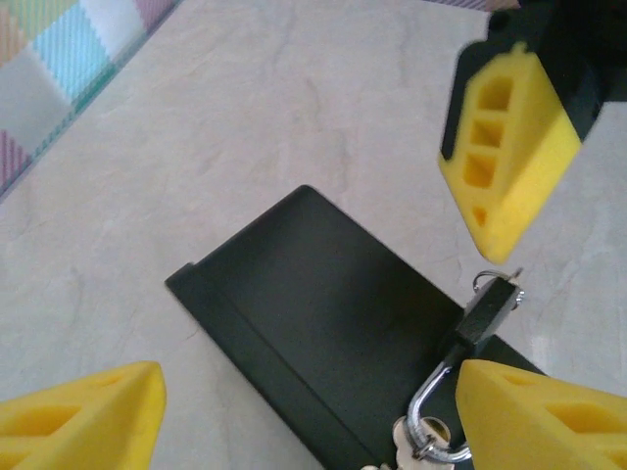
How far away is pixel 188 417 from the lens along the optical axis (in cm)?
29.9

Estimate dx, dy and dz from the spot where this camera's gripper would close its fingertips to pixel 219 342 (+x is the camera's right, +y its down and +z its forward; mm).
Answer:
(-35, 7, 58)

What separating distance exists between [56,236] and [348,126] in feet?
1.10

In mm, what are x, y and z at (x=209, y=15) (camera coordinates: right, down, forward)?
(-149, -335, 577)

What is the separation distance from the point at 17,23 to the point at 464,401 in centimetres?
52.3

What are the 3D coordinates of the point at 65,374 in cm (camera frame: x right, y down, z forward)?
(-20.1, 11.4, 31.5)

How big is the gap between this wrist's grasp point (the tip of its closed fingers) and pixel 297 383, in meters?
0.05

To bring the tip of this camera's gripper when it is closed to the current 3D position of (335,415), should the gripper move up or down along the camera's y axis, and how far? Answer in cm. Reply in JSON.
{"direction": "down", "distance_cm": 3.0}

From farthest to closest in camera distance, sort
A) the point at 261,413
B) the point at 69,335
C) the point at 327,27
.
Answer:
the point at 327,27 > the point at 69,335 > the point at 261,413

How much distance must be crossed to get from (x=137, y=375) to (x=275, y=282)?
0.288 feet

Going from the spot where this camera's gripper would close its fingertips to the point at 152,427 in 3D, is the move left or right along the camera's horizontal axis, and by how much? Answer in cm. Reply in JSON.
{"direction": "left", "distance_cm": 3.6}

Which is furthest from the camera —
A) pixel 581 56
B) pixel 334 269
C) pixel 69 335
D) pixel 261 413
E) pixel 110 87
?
pixel 110 87

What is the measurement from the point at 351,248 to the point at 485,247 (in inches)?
2.50

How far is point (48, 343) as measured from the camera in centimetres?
32.8

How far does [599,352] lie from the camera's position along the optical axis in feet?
1.06

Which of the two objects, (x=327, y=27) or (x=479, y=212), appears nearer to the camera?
(x=479, y=212)

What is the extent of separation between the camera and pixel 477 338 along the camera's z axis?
12.9 cm

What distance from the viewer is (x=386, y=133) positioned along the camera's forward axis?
1.484ft

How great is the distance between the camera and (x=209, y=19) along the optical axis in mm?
573

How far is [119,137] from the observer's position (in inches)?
17.73

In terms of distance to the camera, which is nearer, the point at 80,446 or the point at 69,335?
the point at 80,446

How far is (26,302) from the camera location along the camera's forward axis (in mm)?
347

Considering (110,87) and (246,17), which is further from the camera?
(246,17)

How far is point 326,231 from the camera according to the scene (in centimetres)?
18.0

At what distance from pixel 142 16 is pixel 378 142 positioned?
1.318 ft

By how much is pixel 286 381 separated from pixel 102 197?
0.35m

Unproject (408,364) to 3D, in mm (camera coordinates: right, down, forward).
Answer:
(38, 49, 147)
